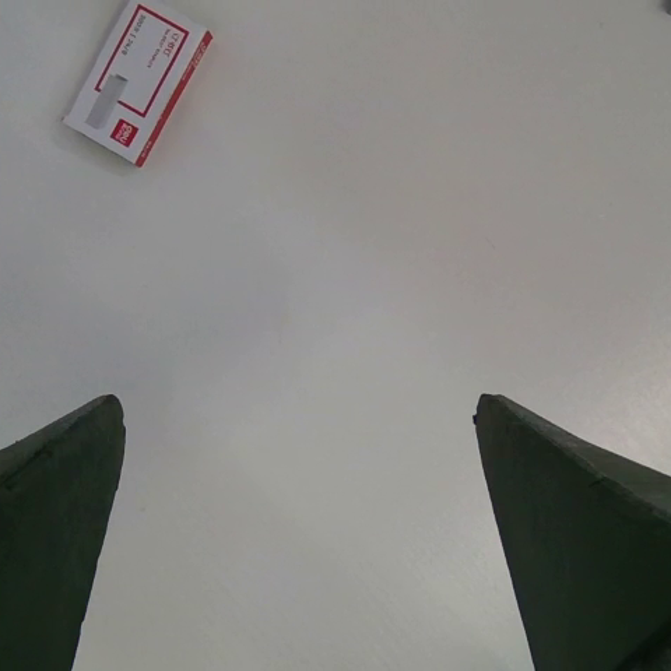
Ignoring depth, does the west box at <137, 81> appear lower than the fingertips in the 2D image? No.
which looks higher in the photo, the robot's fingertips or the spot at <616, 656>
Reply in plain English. The robot's fingertips are higher in the photo.
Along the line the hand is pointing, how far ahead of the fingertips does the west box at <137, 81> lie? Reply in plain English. The axial distance from the jaws to the west box at <137, 81> is 17.9 cm.
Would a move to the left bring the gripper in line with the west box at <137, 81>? yes
